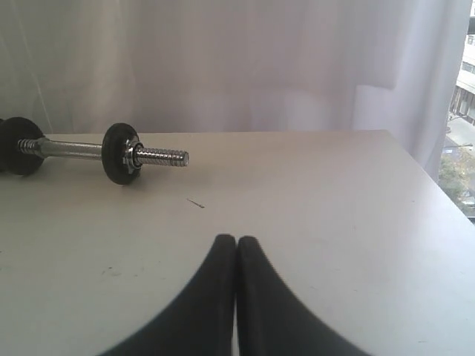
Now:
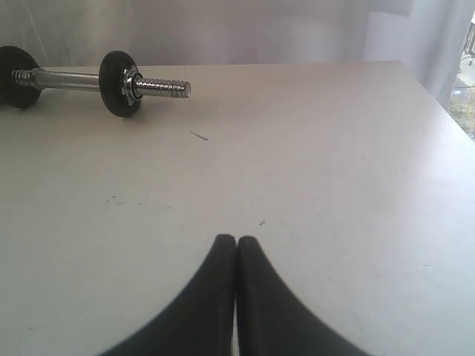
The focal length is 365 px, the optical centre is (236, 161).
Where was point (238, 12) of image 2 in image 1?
[234, 86]
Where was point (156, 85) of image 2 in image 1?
[156, 155]
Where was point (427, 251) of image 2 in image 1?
[424, 326]
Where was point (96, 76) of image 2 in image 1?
[99, 146]
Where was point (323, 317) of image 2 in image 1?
out of view
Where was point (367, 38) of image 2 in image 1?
[355, 109]
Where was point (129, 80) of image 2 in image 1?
[130, 150]
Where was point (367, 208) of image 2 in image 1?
[363, 281]
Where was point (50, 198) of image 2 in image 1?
[46, 269]
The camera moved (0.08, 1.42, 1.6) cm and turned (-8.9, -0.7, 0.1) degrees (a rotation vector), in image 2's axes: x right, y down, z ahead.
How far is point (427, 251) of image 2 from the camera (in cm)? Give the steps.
Same point in image 1: (424, 326)
Lens distortion: small
Corrected for the turn = (424, 326) rotated by (8.9, 0.7, -0.1) degrees = (419, 262)
Parallax in y = 262 − 251 = 11 px
Pixels from centre = 262 − 161 = 101 px
Depth = (focal length × move down − pixels from centre × move ahead) ÷ parallax = (365 × 1.42 − 101 × 1.6) ÷ 11 = (518.3 − 161.6) ÷ 11 = 356.7 ÷ 11 = 32.4 cm
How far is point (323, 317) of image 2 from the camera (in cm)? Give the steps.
Same point in image 1: out of view, so can't triangulate
Estimated depth ≈ 27.8 cm
